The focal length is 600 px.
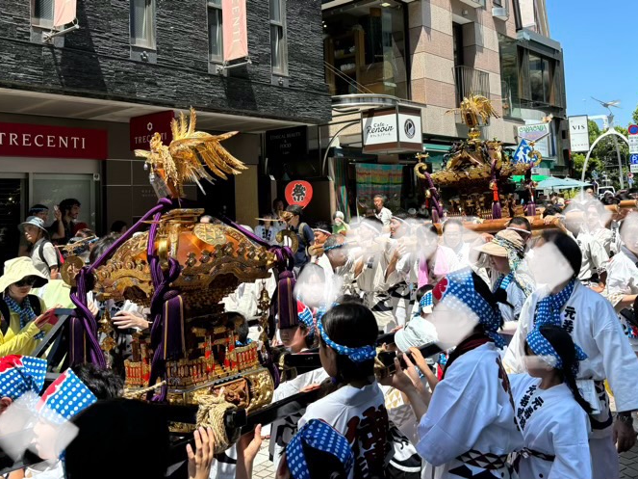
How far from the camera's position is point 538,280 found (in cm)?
343

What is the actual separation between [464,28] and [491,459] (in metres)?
21.8

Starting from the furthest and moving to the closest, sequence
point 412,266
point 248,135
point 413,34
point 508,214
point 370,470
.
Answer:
point 413,34 > point 248,135 > point 508,214 > point 412,266 > point 370,470

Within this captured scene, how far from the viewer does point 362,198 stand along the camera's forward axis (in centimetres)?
1741

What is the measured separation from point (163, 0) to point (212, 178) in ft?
32.5

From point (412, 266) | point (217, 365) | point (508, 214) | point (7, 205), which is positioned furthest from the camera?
point (7, 205)

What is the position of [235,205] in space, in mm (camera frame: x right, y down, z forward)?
(-2130, -857, 15316)

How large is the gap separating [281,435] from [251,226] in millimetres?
12204

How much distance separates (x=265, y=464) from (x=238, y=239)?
2.35 meters

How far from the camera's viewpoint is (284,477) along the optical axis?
7.18ft

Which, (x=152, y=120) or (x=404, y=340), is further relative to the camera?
(x=152, y=120)

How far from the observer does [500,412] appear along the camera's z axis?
2.40 metres

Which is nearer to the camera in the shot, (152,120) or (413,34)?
(152,120)

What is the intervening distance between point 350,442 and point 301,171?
1520cm

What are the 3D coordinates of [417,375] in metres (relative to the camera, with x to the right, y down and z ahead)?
(0.44, 0.60, 2.67)

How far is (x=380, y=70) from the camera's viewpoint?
19.2 metres

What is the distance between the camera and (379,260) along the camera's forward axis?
709cm

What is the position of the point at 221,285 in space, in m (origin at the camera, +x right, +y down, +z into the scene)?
(-0.48, 0.23, 2.96)

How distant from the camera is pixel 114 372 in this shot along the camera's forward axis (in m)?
3.09

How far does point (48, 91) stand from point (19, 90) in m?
0.43

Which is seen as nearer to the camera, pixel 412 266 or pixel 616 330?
pixel 616 330

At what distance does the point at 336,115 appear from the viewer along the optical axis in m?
17.1

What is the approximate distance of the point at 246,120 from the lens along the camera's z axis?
44.7 feet
